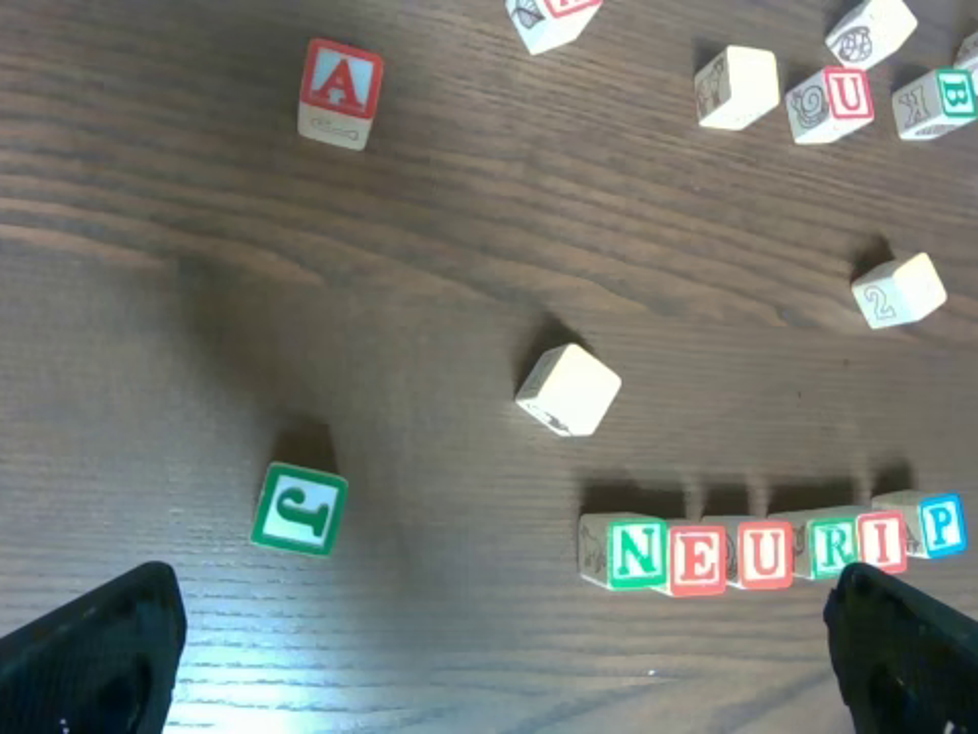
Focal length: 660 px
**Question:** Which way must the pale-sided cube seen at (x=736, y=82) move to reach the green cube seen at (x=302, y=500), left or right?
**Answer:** left

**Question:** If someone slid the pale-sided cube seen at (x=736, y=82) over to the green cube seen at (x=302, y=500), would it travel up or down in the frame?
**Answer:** down

